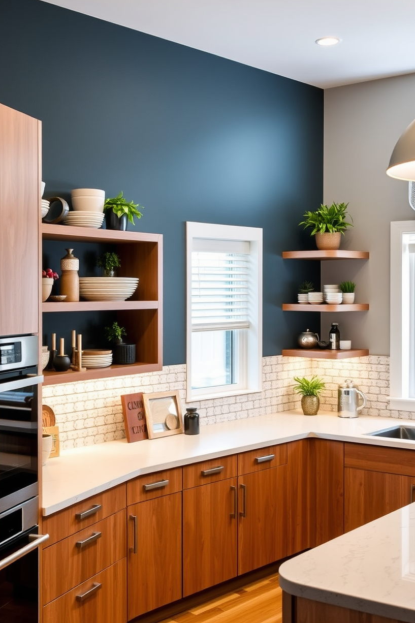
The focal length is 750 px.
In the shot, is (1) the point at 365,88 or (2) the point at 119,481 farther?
(1) the point at 365,88

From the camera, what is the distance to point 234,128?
15.9 feet

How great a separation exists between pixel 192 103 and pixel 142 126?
455 mm

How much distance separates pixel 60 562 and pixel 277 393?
2461 mm

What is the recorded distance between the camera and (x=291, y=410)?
5310 millimetres

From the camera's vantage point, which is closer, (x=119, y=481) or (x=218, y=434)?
(x=119, y=481)

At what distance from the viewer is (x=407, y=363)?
5.10m

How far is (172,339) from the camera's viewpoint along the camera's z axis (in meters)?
4.45

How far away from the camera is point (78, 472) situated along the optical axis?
342cm

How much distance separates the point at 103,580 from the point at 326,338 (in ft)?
8.95

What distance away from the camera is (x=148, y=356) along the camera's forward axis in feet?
13.3

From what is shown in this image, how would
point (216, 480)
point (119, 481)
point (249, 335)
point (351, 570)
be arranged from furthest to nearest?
point (249, 335), point (216, 480), point (119, 481), point (351, 570)

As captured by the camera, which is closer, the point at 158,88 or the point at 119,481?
the point at 119,481

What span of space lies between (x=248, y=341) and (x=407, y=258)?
47.8 inches

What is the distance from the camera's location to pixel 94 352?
3763 millimetres

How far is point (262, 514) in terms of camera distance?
4.30m

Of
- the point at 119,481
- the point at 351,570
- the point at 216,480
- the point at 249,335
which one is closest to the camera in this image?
the point at 351,570

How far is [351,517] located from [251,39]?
9.41 feet

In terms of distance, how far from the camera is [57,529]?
9.87 feet

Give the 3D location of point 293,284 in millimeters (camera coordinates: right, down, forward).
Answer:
(608, -192, 5338)

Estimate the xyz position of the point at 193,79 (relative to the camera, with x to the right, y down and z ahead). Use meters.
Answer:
(-0.08, -1.40, 4.56)

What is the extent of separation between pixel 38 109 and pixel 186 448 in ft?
6.17

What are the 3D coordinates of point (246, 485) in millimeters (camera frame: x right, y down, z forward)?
(217, 967, 4163)
